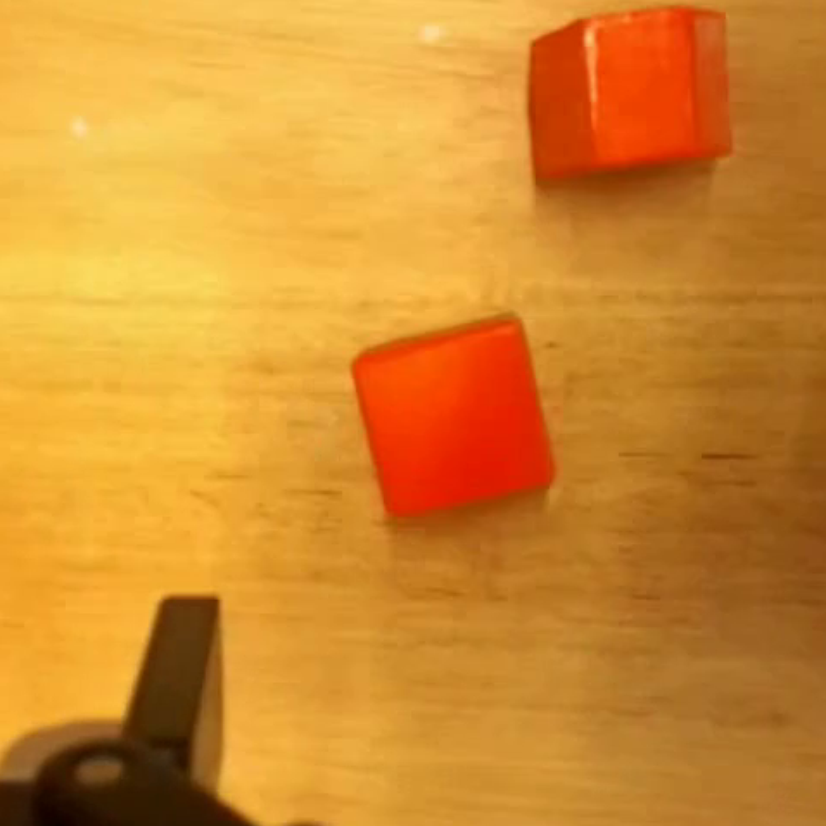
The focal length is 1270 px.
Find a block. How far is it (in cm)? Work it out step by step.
Location: (446, 386)
Opposite edges: (369, 437), (539, 398)
Size in pixels = √((539 − 369)² + (437 − 398)²) = 174 px
Physical size ≈ 3.7 cm
Distance from the camera = focal length × physical size / size in pixels = 1270 × 3.7 / 174 = 27.0 cm
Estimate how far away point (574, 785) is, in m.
0.315
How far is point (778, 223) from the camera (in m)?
0.282
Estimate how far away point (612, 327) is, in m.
0.291
